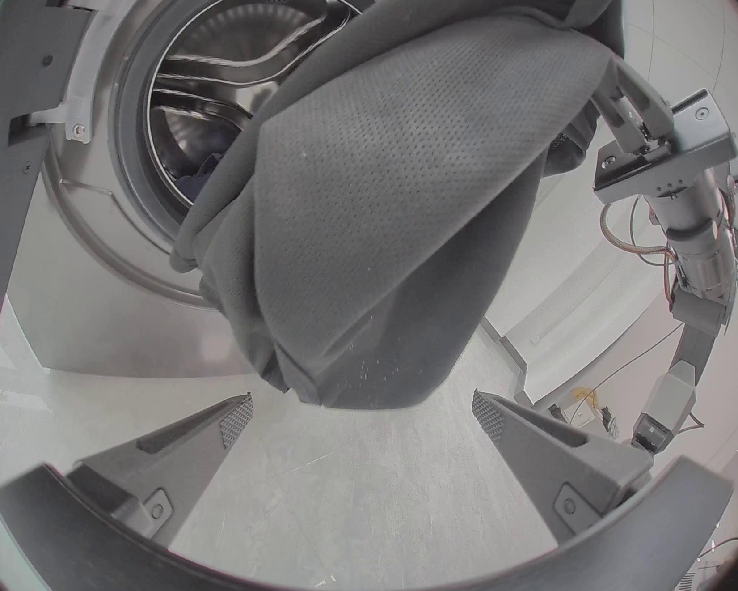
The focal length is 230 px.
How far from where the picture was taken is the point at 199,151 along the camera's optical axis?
327 millimetres

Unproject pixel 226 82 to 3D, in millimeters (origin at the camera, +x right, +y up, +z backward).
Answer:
(-235, 351, -251)

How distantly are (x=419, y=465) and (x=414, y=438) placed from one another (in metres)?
0.084

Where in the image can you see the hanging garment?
(394,206)

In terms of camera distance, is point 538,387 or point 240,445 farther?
point 538,387

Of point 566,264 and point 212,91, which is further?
point 566,264

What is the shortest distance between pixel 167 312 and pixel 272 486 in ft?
1.154

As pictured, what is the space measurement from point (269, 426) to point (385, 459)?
314 millimetres

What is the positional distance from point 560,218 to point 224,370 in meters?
2.636

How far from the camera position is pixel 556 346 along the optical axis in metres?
1.970

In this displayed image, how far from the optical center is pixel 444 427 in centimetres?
78.2

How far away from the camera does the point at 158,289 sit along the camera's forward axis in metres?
0.209

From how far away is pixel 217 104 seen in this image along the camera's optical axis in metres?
0.274

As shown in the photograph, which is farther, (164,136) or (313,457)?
(313,457)

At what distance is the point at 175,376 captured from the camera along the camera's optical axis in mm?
345

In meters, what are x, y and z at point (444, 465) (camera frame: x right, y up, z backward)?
(0.249, -0.552, -0.644)

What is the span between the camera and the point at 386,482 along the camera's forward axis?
48.6 centimetres

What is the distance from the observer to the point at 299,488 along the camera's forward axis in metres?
0.363
